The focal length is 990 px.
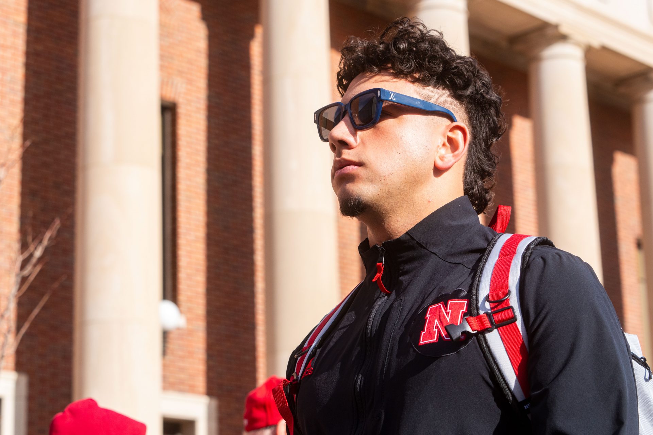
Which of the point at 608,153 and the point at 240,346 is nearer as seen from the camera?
the point at 240,346

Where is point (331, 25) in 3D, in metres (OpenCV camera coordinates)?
(0.08, -3.06, 15.74)

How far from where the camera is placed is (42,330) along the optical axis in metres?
11.8

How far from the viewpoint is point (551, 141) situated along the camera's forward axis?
15.7 m

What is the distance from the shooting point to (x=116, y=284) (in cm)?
1010

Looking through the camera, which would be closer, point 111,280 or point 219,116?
point 111,280

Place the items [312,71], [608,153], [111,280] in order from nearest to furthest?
[111,280] → [312,71] → [608,153]

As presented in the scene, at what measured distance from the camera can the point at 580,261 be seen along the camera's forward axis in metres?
1.93

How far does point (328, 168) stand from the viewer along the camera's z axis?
12086 mm

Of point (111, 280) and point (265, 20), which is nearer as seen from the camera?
point (111, 280)

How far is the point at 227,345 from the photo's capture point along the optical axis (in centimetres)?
1344

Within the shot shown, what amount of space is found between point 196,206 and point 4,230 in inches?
111

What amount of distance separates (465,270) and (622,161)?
1923cm

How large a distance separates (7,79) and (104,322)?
378 centimetres

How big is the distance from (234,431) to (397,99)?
11439 mm

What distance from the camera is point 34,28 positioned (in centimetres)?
1248

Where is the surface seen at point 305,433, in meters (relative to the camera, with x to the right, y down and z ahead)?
(-0.05, 0.49, 2.26)

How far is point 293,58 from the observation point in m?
12.2

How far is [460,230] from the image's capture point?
2.23 metres

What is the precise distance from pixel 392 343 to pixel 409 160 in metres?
0.47

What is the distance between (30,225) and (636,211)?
13226 millimetres

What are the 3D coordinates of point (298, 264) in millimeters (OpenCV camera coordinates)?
(-329, 542, 11453)

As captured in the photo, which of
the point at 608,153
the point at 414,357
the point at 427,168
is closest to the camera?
the point at 414,357
